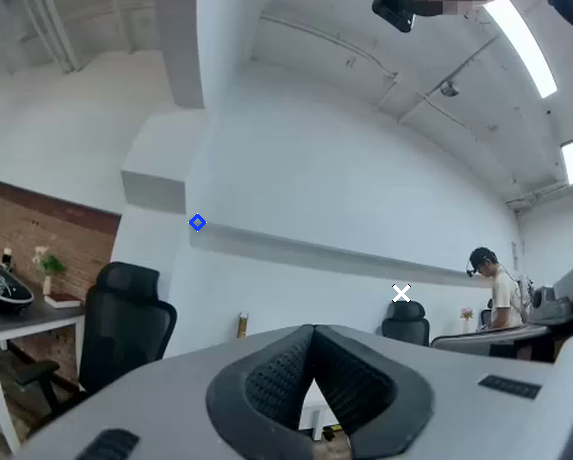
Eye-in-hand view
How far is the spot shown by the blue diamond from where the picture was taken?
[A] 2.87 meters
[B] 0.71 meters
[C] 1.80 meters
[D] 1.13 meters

[D] 1.13 meters

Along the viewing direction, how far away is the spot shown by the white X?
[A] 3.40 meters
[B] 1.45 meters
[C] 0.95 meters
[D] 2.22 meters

[B] 1.45 meters

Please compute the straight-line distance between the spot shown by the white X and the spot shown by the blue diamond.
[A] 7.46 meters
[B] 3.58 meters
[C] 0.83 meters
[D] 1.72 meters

[D] 1.72 meters

